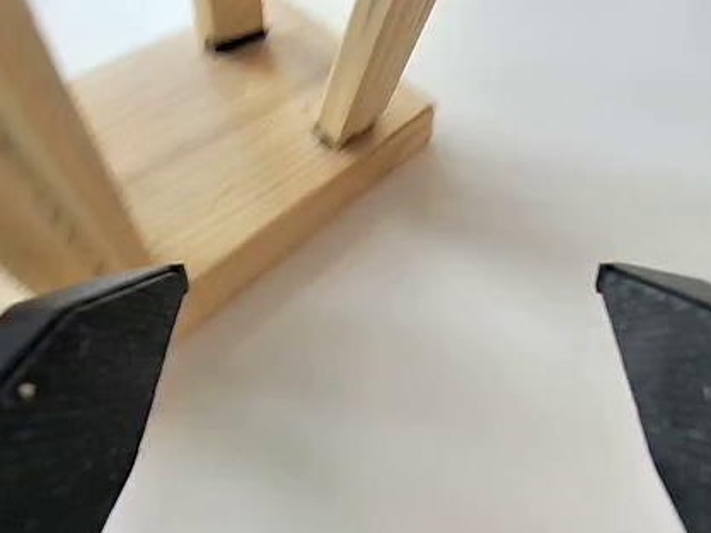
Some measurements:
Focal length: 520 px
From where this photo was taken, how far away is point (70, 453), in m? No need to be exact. 0.07 m
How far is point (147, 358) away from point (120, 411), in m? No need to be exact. 0.01 m
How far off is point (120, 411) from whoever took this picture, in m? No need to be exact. 0.08 m
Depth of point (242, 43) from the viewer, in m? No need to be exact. 0.28 m
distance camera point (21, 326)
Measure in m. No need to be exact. 0.07 m
